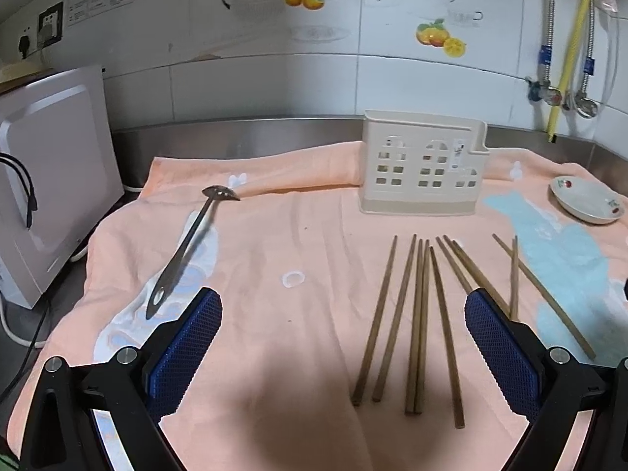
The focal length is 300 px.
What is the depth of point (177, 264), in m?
0.309
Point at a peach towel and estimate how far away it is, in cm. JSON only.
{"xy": [266, 261], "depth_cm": 34.2}
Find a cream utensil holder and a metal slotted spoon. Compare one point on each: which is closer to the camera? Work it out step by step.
Cream utensil holder: at (423, 169), depth ≈ 41.5 cm
Metal slotted spoon: at (175, 262), depth ≈ 30.9 cm
Depths: 30.9 < 41.5
Closer: metal slotted spoon
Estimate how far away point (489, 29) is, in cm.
45.3
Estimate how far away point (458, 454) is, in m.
0.153
